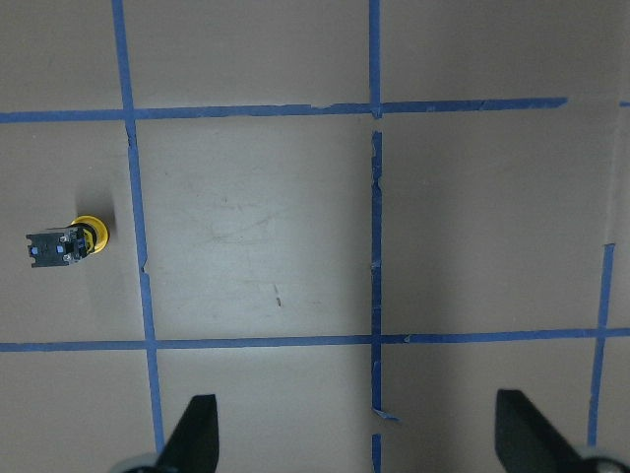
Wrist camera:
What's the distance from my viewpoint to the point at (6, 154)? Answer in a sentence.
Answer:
In this image, the depth of the point at (6, 154) is roughly 44.5 centimeters.
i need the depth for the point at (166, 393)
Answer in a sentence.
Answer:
From where the picture was taken, the point at (166, 393) is about 50.7 centimeters away.
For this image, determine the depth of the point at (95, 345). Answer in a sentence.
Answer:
Seen from the camera, the point at (95, 345) lies at a depth of 49.3 centimeters.
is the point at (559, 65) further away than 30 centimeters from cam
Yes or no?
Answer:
yes
